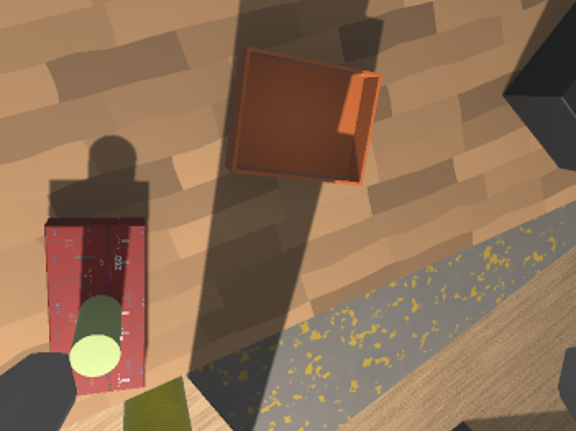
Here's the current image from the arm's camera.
### How far from the camera would you say the cylinder at (97,336) is (m)?
0.281 m.

### What's the distance from my viewpoint to point (304,208) (m)?
0.385 m.

### In this image, is point (443,122) over 0.25 m away from the camera?
Yep.

### I'd like to know which is nearer the camera: the box at (91,272) or point (502,125).
The box at (91,272).

### Give me the depth of the tray at (301,118). Answer in m.
0.361 m.

### I want the one farther from the camera, point (179,223) or point (309,325).
Point (309,325).

